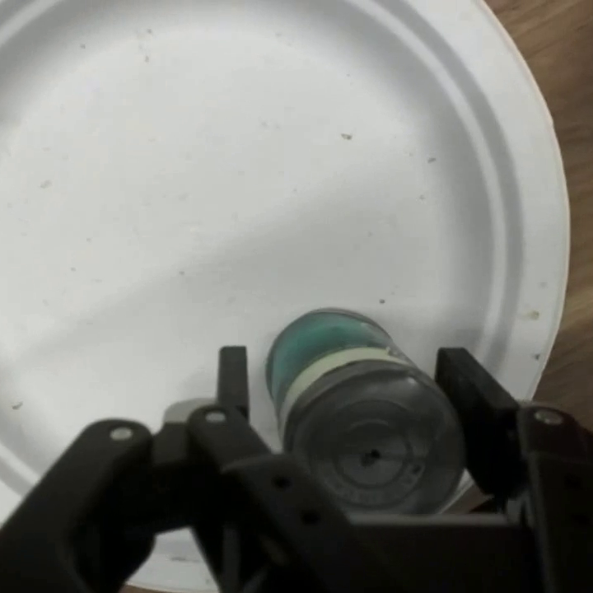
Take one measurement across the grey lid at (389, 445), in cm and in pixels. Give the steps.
Physical size ~ 4.2 cm
Endpoints: (324, 376), (444, 504)
Size in the image = sqrt((444 - 324)**2 + (504 - 376)**2) = 175 px
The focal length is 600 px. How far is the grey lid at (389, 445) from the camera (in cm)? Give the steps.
Distance = focal length * physical size / size in the image = 600 * 4.2 / 175 = 14.4 cm
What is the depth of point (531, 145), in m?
0.173
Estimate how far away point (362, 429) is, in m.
0.143
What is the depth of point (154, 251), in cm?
19.6
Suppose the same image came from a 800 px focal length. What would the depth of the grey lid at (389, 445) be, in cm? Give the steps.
Distance = focal length * physical size / size in the image = 800 * 4.2 / 175 = 19.2 cm
